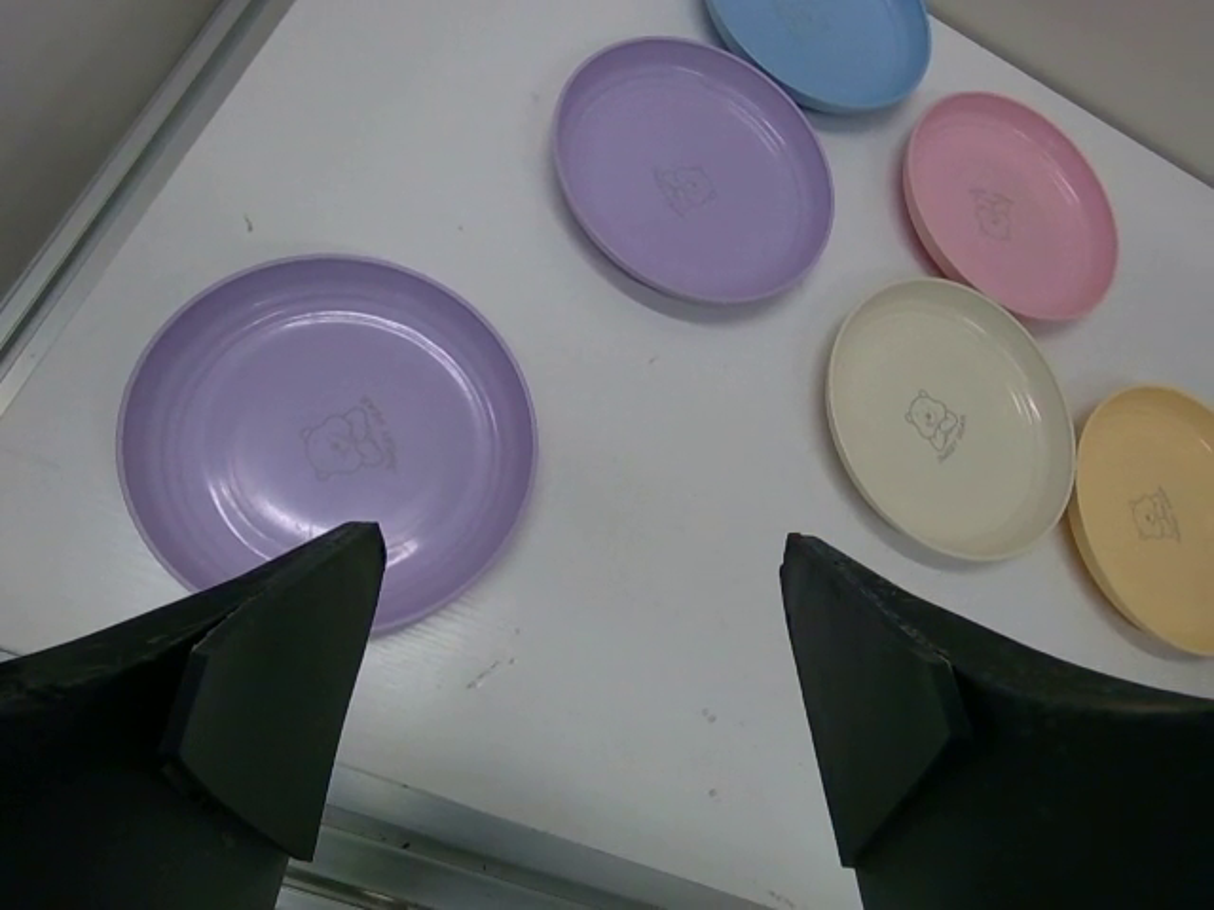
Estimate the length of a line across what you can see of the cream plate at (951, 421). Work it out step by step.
Real size: about 20.1 cm
Opposite edges: (884, 290), (1016, 554)
Size in the image = sqrt((1016 - 884)^2 + (554 - 290)^2) = 295 px
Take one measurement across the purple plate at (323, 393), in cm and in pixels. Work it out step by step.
Real size: about 19.8 cm
Opposite edges: (128, 387), (529, 481)
Size in the image = sqrt((529 - 128)^2 + (481 - 387)^2) = 412 px
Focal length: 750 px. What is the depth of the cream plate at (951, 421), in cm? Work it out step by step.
Depth = focal length * real size / size in the image = 750 * 20.1 / 295 = 51.1 cm
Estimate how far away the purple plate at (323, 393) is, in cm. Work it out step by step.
Depth = focal length * real size / size in the image = 750 * 19.8 / 412 = 36.0 cm
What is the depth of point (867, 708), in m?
0.100
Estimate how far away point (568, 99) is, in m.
0.474
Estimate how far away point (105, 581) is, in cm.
34.7
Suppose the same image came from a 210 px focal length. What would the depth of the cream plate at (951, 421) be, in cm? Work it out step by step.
Depth = focal length * real size / size in the image = 210 * 20.1 / 295 = 14.3 cm
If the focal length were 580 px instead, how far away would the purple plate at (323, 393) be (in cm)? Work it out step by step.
Depth = focal length * real size / size in the image = 580 * 19.8 / 412 = 27.9 cm
